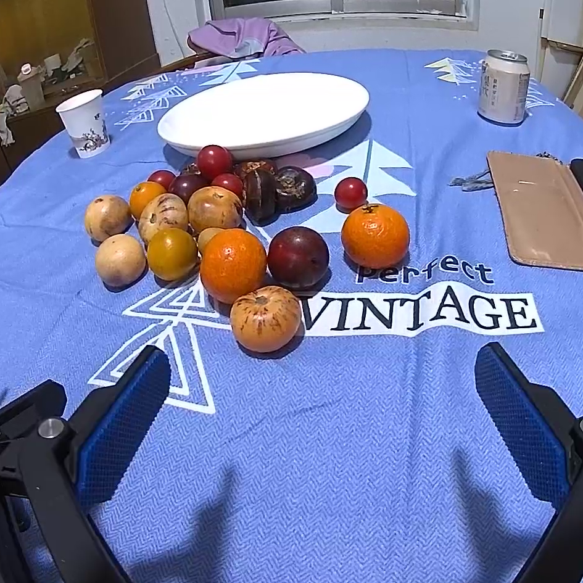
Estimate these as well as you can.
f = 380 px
1. To wedge a folded napkin into the gap between the bright orange mandarin at (375,230) and the small red round tomato at (214,160), which side of the small red round tomato at (214,160) should it go against, from the camera's view: right or left?
right
2. Which side of the small red round tomato at (214,160), right or left, should a spoon go if it must sit between the small red round tomato at (214,160) and the bright orange mandarin at (375,230) in the picture?
right
